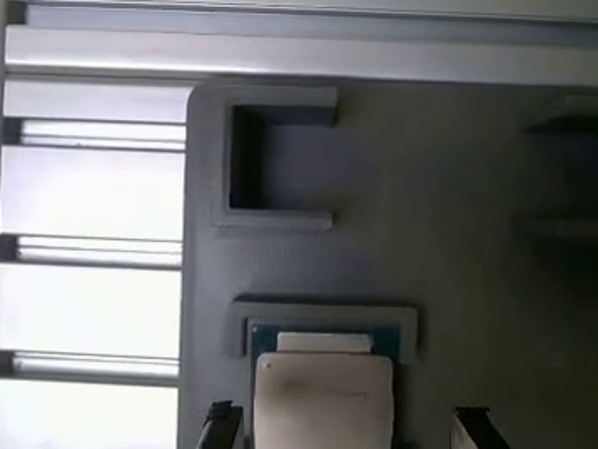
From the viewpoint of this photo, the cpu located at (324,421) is 20.0 cm away.
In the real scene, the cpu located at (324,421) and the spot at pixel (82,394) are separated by 8.4 cm, point to point.
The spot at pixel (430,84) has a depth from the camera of 21.5 cm.
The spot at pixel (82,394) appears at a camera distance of 22.3 cm.
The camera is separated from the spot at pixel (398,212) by 21.3 cm.
